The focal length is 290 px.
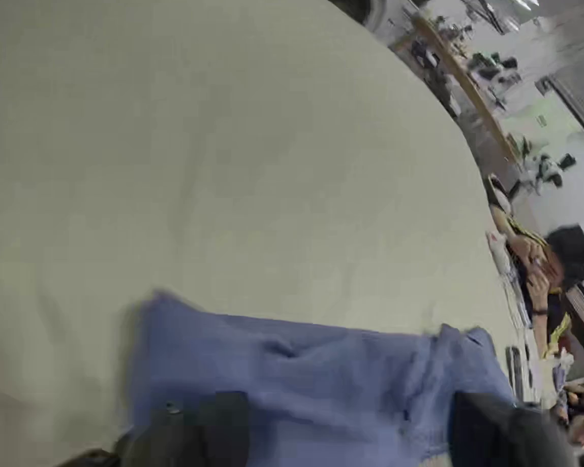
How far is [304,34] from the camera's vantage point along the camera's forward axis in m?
0.44

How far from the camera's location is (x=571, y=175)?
349.1 cm

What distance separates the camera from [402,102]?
63.5 cm

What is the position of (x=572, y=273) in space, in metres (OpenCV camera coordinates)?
(0.921, 0.110, 0.644)

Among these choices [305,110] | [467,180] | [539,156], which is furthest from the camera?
[539,156]

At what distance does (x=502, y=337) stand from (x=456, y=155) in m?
0.60

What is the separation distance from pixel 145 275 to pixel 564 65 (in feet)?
26.55

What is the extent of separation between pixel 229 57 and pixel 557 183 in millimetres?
4400

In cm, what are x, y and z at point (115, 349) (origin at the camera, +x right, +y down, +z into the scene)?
(-9.8, 5.8, 13.1)

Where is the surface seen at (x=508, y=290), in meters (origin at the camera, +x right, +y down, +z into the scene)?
(0.574, 0.145, 0.616)

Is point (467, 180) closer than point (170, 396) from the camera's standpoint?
No

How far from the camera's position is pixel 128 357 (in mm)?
134

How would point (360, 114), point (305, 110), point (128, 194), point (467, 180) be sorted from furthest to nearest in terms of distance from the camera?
point (467, 180) > point (360, 114) > point (305, 110) > point (128, 194)

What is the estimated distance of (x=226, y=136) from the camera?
238 mm

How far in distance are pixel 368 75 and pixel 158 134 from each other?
51.2 centimetres

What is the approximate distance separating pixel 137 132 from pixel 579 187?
6122mm

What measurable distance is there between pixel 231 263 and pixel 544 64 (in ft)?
25.35

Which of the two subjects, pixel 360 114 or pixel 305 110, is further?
pixel 360 114

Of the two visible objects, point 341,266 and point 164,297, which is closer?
point 164,297

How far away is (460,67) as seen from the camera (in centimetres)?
129.1

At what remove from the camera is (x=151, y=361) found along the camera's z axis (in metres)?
0.14

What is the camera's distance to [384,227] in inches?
13.17

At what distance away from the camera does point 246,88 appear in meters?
0.28
